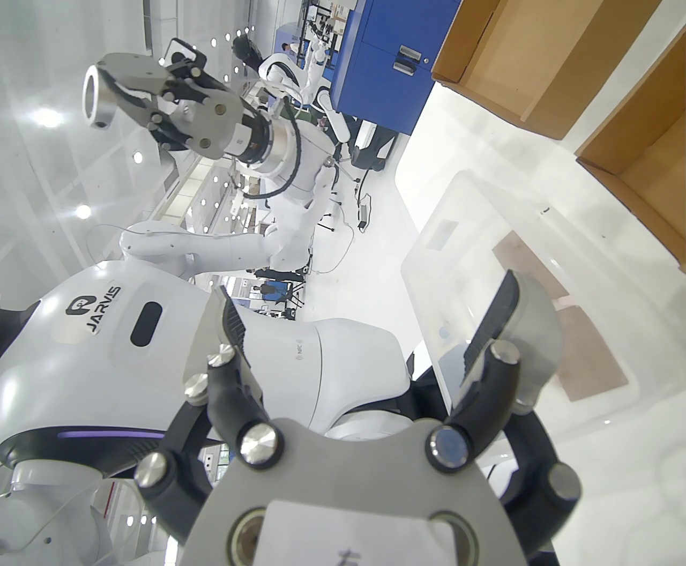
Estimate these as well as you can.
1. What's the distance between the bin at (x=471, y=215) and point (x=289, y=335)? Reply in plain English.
The segment joining the bin at (x=471, y=215) and point (x=289, y=335) has a length of 38 cm.
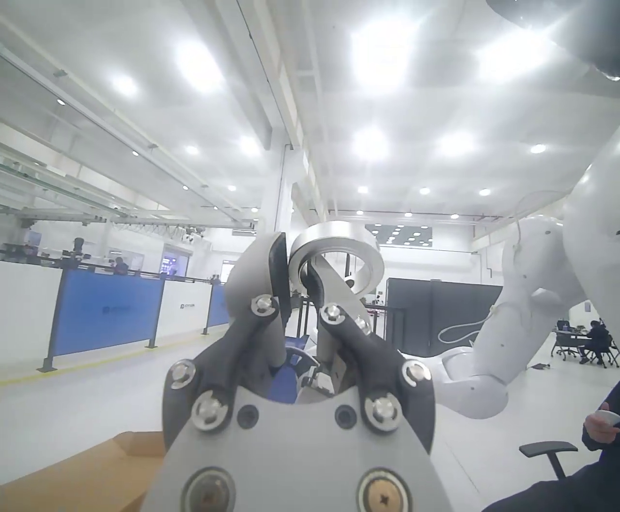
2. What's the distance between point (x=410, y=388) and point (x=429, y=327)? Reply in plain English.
The segment joining point (x=410, y=388) and point (x=429, y=327) has a length of 465 cm.
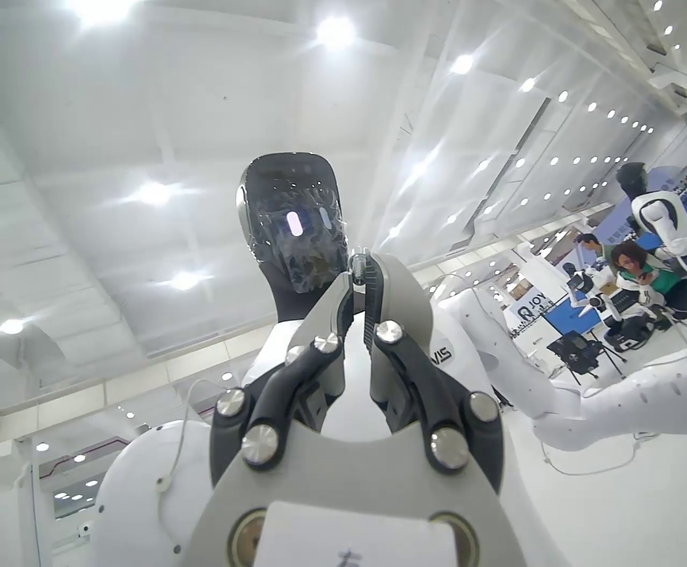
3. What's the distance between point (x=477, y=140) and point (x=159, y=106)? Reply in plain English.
The segment joining point (x=477, y=140) and point (x=159, y=106) has a length of 504 cm.
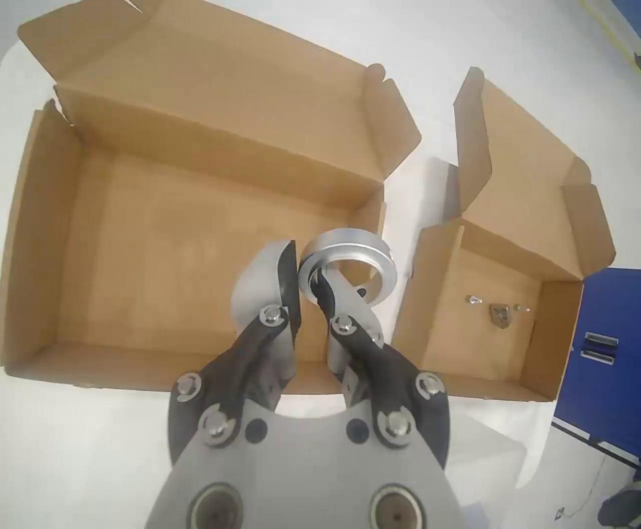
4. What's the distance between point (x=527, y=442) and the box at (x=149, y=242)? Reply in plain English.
The segment joining point (x=527, y=442) and the box at (x=149, y=242) has a length of 78 cm.
